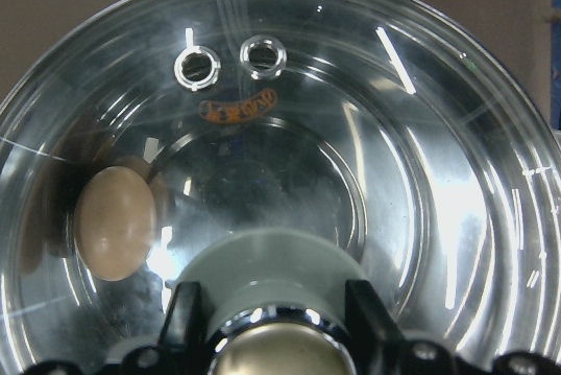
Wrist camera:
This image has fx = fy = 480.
**Estimate the camera's range to the tan egg near column 116, row 215. Answer in millimetres. Roughly is fine.**
240 millimetres

**Estimate the camera's range to the lid. Answer in millimetres. Roughly is fine.**
246 millimetres

**How long is the tan egg near column 116, row 215 physically (millimetres)? Roughly is fine.**
57 millimetres

**How much jaw opening does the tan egg near column 116, row 215 require (millimetres)? Roughly is fine.**
39 millimetres

**How far is the lid near column 313, row 101 to the tan egg near column 116, row 215 (millimetres)? Roughly is fine.**
114 millimetres

